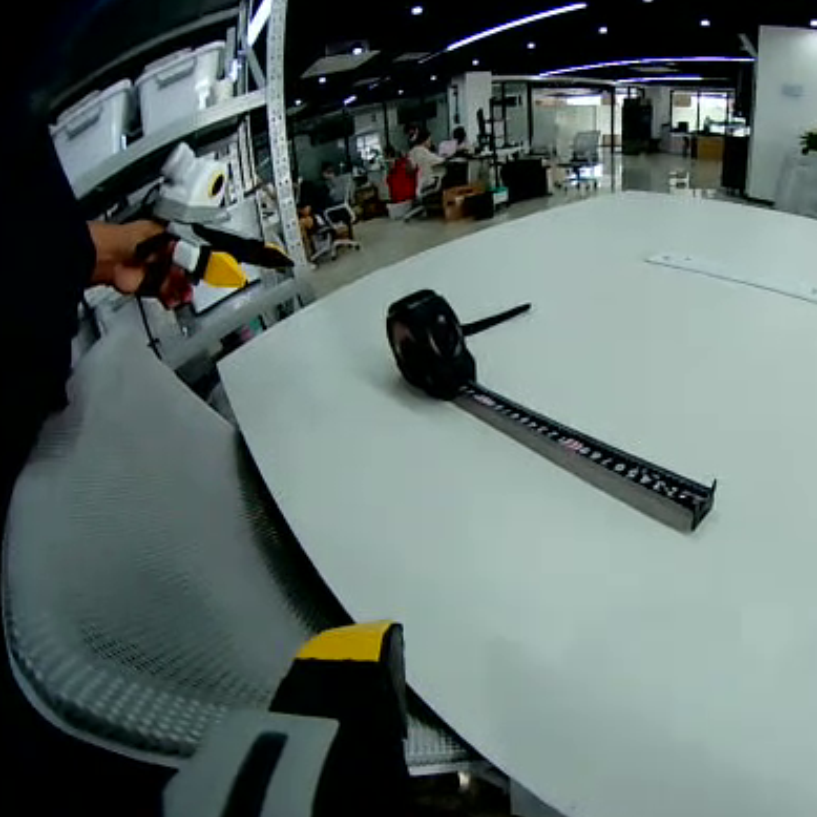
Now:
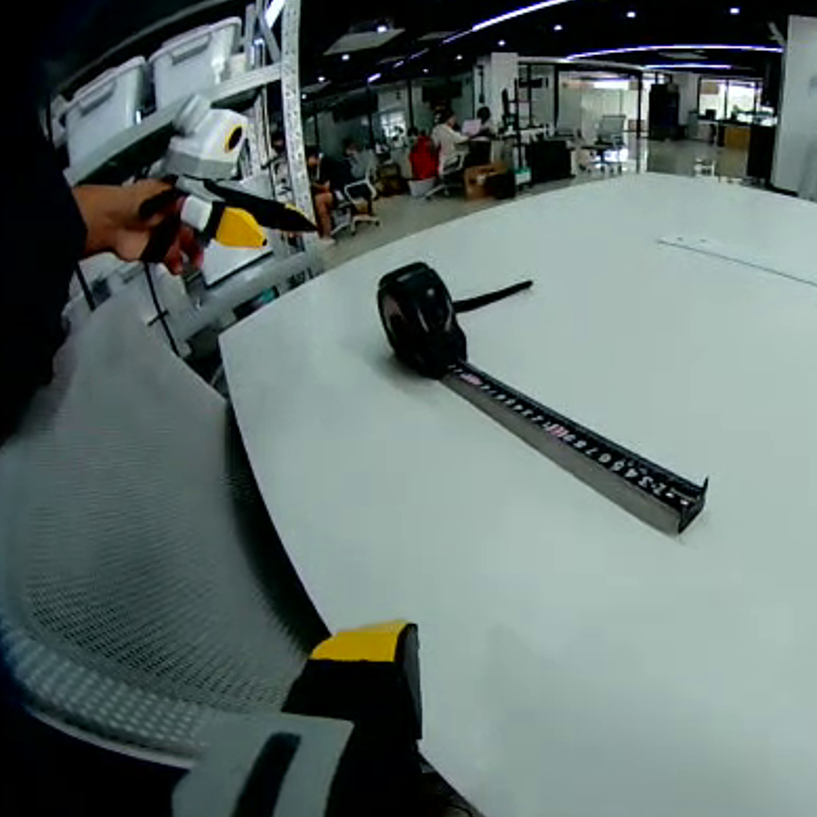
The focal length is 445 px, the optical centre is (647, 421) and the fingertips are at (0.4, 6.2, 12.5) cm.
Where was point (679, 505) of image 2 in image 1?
[691, 505]
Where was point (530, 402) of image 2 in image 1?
[543, 419]
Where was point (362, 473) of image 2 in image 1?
[384, 491]
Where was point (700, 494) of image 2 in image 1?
[709, 494]
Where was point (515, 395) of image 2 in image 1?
[528, 414]
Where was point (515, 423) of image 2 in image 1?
[530, 438]
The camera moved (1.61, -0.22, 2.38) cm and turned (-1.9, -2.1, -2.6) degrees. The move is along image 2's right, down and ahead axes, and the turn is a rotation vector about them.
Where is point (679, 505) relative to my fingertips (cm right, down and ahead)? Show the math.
Match in image 1: (691, 505)
Lens distortion: small
Without the rotation = (691, 505) rotated by (1.9, 2.1, 2.6) degrees = (704, 492)
Shift in x = 704 - 679 = 25 px
Pixels from centre = 704 - 647 = 57 px
Depth = (focal length * move right - pixels from centre * move ahead) / shift = (445 * 1.61 - 57 * 2.38) / 25 = (716.45 - 135.66) / 25 = 580.79 / 25 = 23.2 cm
Right of the camera = (x - centre x) * depth / focal length = (679 - 647) * 23.2 / 445 = 1.7 cm
Down from the camera = (y - centre y) * depth / focal length = (505 - 421) * 23.2 / 445 = 4.4 cm
Offset = (right, down, depth) - fingertips = (1.7, 4.4, 23.2) - (0.4, 6.2, 12.5) = (1.3, -1.8, 10.7) cm
If I closed now, would that point be between the fingertips? no
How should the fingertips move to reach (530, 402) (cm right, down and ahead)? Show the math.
Match in image 1: (543, 419)
Lens distortion: small
Without the rotation = (543, 419) rotated by (1.9, 2.1, 2.6) degrees = (561, 400)
Shift in x = 561 - 530 = 31 px
Pixels from centre = 561 - 647 = -86 px
Depth = (focal length * move right - pixels from centre * move ahead) / shift = (445 * 1.61 - (-86) * 2.38) / 31 = (716.45 - (-204.68)) / 31 = 921.13 / 31 = 29.7 cm
Right of the camera ≈ -8.0 cm
Down from the camera ≈ -1.3 cm
Offset = (right, down, depth) - fingertips = (-8.0, -1.3, 29.7) - (0.4, 6.2, 12.5) = (-8.4, -7.5, 17.2) cm
If I closed now, would that point be between the fingertips? no
